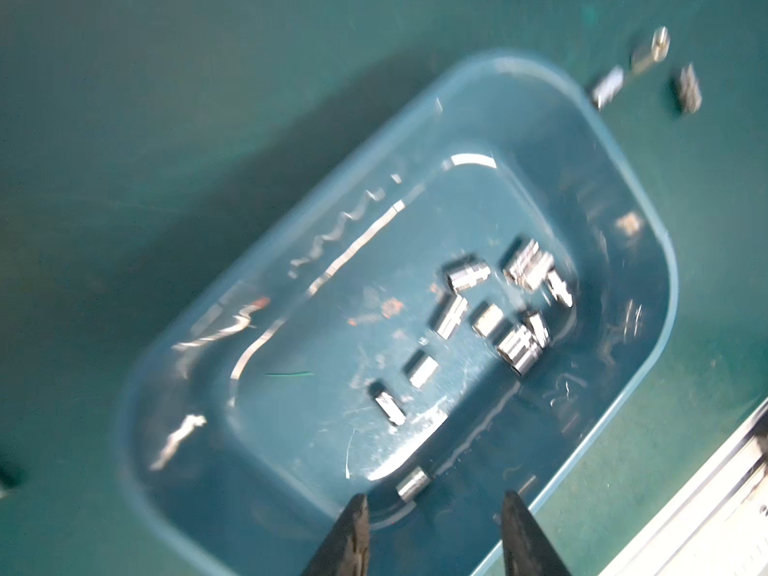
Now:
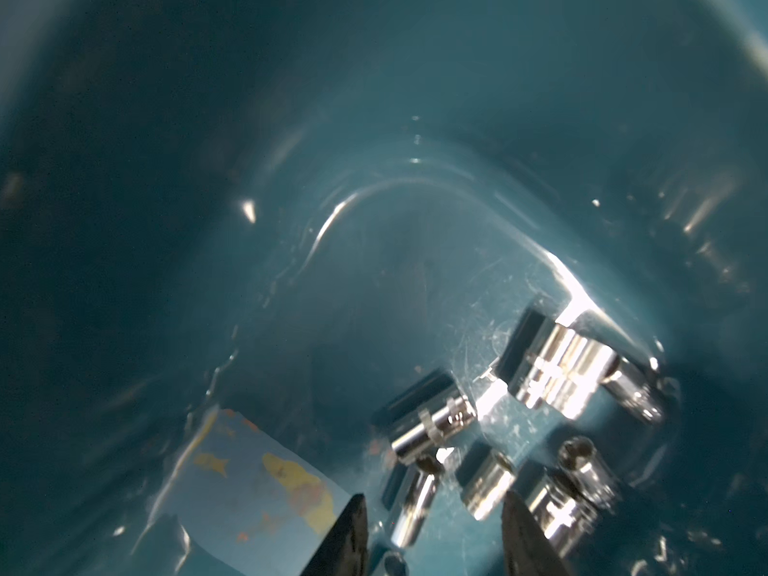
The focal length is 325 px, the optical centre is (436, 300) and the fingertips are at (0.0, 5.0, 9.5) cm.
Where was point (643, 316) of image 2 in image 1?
[568, 249]
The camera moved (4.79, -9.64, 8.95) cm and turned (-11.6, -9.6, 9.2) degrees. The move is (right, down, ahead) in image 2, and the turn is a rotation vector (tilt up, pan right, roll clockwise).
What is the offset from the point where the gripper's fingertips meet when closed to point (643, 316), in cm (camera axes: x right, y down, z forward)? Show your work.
Match in image 1: (568, 249)
Lens distortion: small
Corrected for the turn = (568, 249) rotated by (11.6, 9.6, -9.2) degrees = (631, 141)
Shift in y = 141 - 316 = -175 px
Pixels from centre = 141 - 300 = -159 px
Depth = (focal length * move down - pixels from centre * move ahead) / shift = (325 * (-9.64) - (-159) * 8.95) / (-175) = (-3133 - (-1423.05)) / (-175) = -1709.95 / (-175) = 9.8 cm
Right of the camera = (x - centre x) * depth / focal length = (643 - 436) * 9.8 / 325 = 6.2 cm
Down from the camera = (y - centre y) * depth / focal length = (316 - 300) * 9.8 / 325 = 0.5 cm
Offset = (right, down, depth) - fingertips = (6.2, 0.5, 9.8) - (0.0, 5.0, 9.5) = (6.2, -4.5, 0.3) cm
Between the fingers? no
